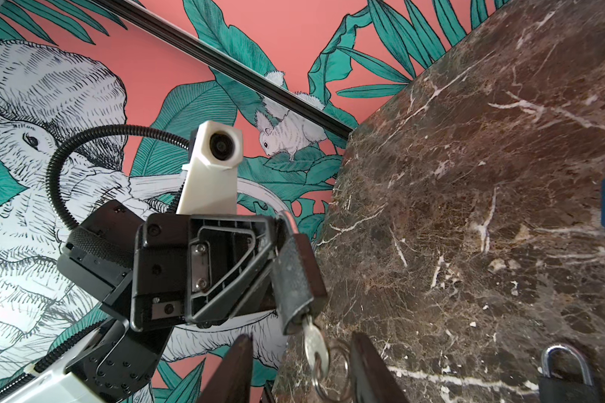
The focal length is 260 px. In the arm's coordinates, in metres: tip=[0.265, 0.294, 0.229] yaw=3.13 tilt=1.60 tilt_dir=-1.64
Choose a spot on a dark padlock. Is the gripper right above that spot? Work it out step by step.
Dark padlock: pixel (569, 399)
Going straight down, the gripper lands at: (296, 346)
Gap right in the picture ≈ 0.002 m
Gap up in the picture ≈ 0.037 m (as if seen from straight overhead; perspective puts the point's pixel below the landing spot)
Picture right, in the arm's axes = (cos(yaw), sin(yaw)) = (cos(3.13), sin(3.13)) = (-1.000, 0.012)
Picture up, in the arm's axes = (-sin(yaw), cos(yaw)) = (-0.012, -1.000)
Move = gap right × picture right + gap up × picture up = 0.002 × (-1.000, 0.012) + 0.037 × (-0.012, -1.000) = (-0.002, -0.037) m
Target = tip + move = (0.265, 0.294) + (-0.002, -0.037) = (0.263, 0.257) m
Length of the move = √((-0.002)² + (-0.037)²) = 0.037 m
Lined up (within 0.02 m)? 0.037 ≥ 0.02, so no
